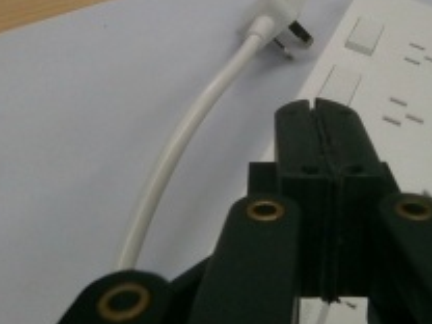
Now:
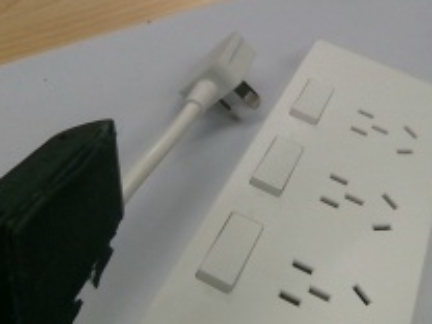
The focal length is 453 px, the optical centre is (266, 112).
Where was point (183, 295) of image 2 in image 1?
hidden
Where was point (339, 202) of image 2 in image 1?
[401, 121]
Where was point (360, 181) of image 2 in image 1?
[418, 103]
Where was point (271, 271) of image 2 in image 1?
hidden
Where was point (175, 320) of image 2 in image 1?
hidden
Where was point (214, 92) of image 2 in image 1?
[272, 27]
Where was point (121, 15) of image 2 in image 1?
out of view
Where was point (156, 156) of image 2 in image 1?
[229, 75]
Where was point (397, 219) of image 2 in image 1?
out of view
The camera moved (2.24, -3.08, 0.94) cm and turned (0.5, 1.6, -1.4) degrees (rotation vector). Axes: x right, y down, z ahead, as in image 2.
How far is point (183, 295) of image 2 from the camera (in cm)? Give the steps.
Same point in image 1: hidden, so can't triangulate
Estimated depth: about 15.3 cm
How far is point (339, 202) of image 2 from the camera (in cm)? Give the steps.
Same point in image 1: (401, 121)
Lens distortion: small
Corrected for the turn = (401, 121) rotated by (-0.5, -1.6, 1.4) degrees = (387, 128)
Disparity in y = 128 - 202 = -74 px
Pixels from centre = 128 - 112 = 16 px
Depth = (focal length * move down - pixels from centre * move ahead) / disparity = (453 * (-3.08) - 16 * 0.94) / (-74) = (-1395.24 - 15.04) / (-74) = -1410.28 / (-74) = 19.1 cm
